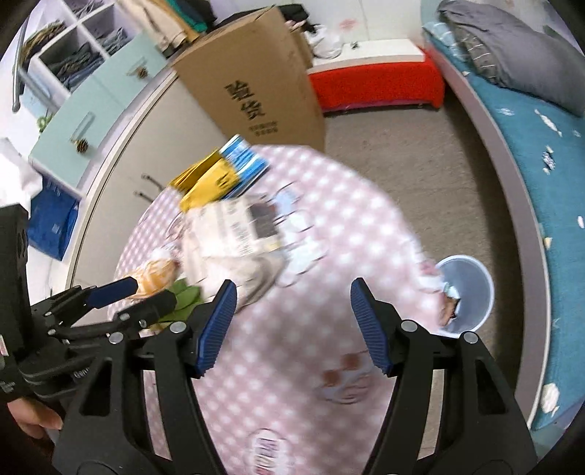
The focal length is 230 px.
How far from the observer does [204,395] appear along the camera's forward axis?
0.205 metres

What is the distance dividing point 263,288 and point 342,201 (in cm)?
13.0

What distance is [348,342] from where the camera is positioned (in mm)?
187

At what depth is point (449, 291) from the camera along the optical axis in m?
0.685

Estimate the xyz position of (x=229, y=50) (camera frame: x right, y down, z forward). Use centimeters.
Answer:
(-24.0, -65.0, 62.7)

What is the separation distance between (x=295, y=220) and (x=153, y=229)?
0.289 metres

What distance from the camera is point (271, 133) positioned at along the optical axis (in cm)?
105.8

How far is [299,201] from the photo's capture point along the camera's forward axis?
0.903 feet

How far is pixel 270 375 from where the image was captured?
0.197 meters

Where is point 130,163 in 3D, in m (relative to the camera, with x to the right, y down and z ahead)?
(-0.563, -0.213, 0.605)

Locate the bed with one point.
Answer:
(548, 182)

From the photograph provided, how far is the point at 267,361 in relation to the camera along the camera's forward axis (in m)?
0.205

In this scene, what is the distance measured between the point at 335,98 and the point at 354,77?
184 millimetres

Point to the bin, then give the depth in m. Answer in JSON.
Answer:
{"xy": [471, 292], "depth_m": 0.575}

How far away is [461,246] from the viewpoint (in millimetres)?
763

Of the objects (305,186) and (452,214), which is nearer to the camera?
(305,186)

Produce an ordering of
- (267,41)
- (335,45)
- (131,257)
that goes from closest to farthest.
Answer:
(131,257) → (267,41) → (335,45)

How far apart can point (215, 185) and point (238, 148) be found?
0.260 ft

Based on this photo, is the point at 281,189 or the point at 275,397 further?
the point at 281,189
